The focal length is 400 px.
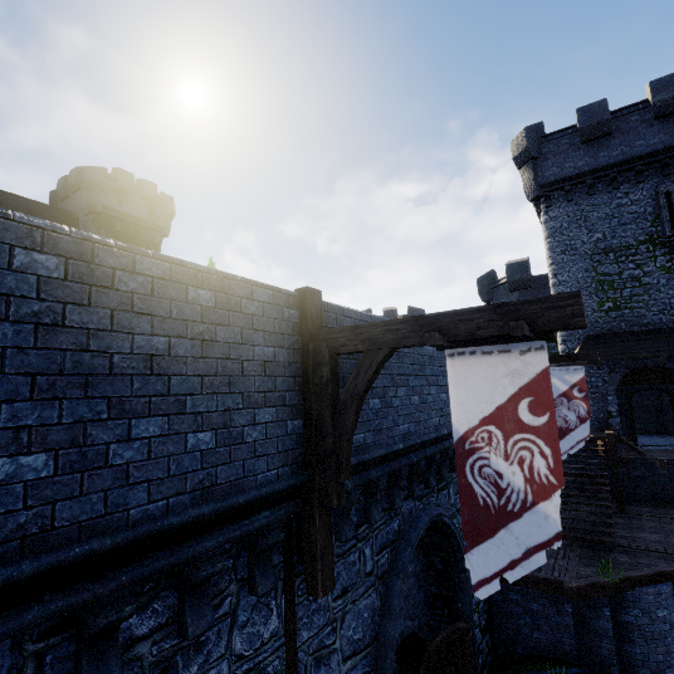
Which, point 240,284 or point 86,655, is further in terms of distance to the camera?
point 240,284

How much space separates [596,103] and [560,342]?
12360mm

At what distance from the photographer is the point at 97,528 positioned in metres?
3.12

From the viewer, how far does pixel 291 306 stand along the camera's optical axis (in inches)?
218

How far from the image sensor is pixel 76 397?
10.1 feet

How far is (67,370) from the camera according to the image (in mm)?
3057

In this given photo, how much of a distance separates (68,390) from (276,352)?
8.14 feet

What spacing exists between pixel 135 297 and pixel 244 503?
2.46 meters

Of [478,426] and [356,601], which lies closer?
[478,426]

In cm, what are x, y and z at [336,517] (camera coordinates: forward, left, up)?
(667, 2, -296)

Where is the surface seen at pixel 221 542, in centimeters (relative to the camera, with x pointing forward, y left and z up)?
(419, 121, -215)

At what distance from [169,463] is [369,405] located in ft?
13.3

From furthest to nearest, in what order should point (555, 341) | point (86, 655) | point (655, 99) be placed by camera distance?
point (555, 341) > point (655, 99) > point (86, 655)

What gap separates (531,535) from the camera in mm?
4367

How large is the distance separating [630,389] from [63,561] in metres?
24.3

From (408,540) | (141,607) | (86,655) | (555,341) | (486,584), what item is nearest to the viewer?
(86,655)

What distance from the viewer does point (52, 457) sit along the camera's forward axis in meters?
2.91

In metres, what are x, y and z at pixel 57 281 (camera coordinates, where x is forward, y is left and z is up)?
(3.06, 2.20, 0.44)

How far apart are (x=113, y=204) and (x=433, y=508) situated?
33810 mm

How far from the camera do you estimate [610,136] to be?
20993mm

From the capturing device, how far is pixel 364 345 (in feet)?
16.6

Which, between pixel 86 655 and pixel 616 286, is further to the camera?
pixel 616 286

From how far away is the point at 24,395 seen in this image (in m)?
2.80
